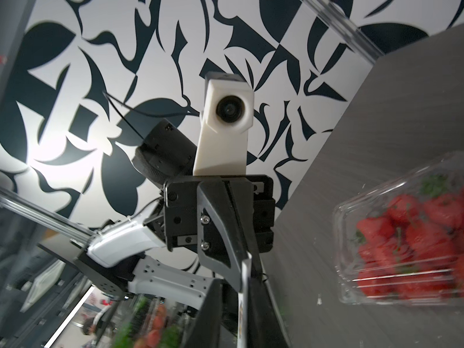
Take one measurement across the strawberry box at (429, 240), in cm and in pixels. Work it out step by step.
Physical size ~ 16.3 cm
Edges: (429, 163), (429, 304)
Apparent size = 304 - 163 = 141 px
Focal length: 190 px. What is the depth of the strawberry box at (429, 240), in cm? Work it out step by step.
Depth = focal length * physical size / apparent size = 190 * 16.3 / 141 = 22.0 cm
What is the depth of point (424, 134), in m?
0.361
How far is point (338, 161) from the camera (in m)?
0.544
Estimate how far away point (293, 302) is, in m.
0.442
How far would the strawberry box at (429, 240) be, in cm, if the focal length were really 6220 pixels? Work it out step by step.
Depth = focal length * physical size / apparent size = 6220 * 16.3 / 141 = 719.0 cm
